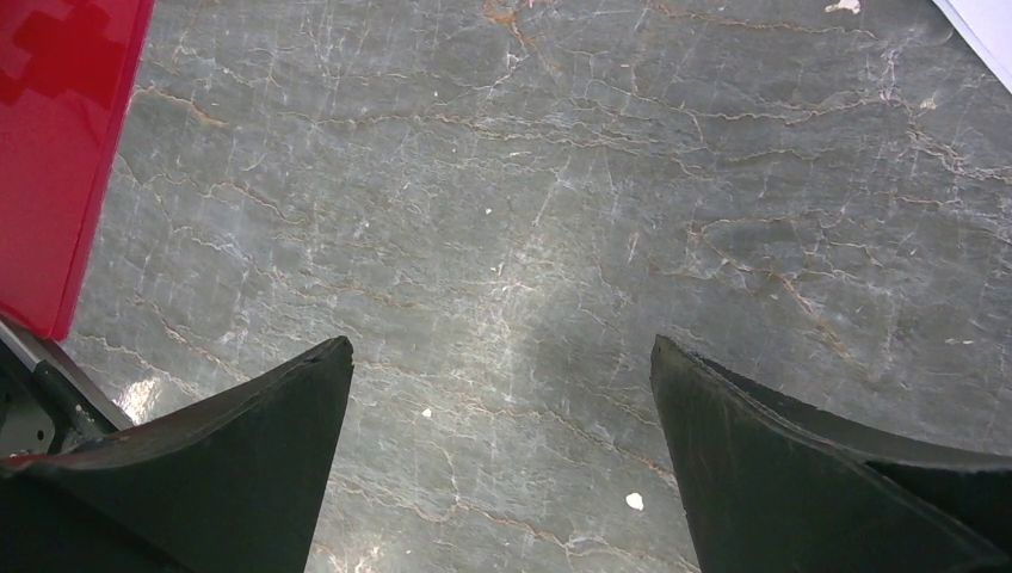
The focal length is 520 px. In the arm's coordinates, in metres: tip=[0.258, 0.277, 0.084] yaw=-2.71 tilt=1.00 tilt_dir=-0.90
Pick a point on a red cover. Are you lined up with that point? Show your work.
Red cover: at (72, 41)
Where the gripper would land if it went straight down: (559, 340)
Offset right in the picture: about -0.321 m
Offset up in the picture: about 0.190 m
Picture right, in the arm's axes = (cos(yaw), sin(yaw)) = (cos(-2.71), sin(-2.71)) = (-0.908, -0.418)
Picture up, in the arm's axes = (-sin(yaw), cos(yaw)) = (0.418, -0.908)
Move = offset right * picture right + offset up * picture up = -0.321 * (-0.908, -0.418) + 0.190 * (0.418, -0.908) = (0.371, -0.038) m
Target = tip + move = (0.258, 0.277) + (0.371, -0.038) = (0.629, 0.239) m
Length of the move = sqrt(0.371^2 + (-0.038)^2) = 0.373 m
Lined up (within 0.02 m)? 0.373 >= 0.02, so no
